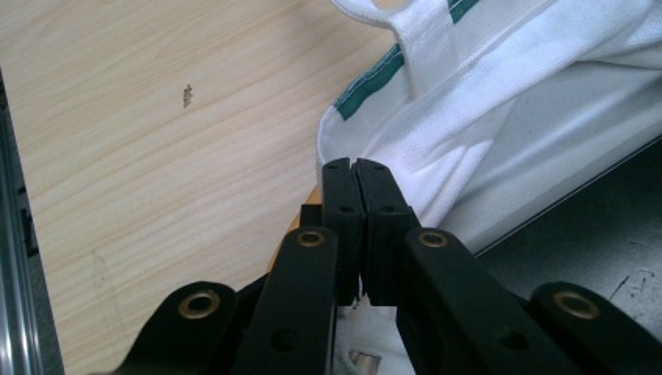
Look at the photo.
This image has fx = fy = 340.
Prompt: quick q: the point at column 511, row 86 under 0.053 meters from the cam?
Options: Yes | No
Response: No

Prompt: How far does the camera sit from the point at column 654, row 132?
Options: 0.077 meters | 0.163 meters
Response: 0.163 meters

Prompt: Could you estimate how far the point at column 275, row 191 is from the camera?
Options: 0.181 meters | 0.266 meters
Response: 0.181 meters

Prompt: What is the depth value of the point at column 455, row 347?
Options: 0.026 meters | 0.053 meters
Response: 0.053 meters

